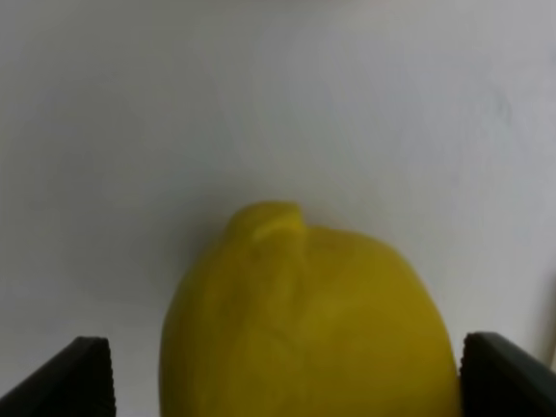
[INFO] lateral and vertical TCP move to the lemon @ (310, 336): 0.3 centimetres right, 2.1 centimetres up.
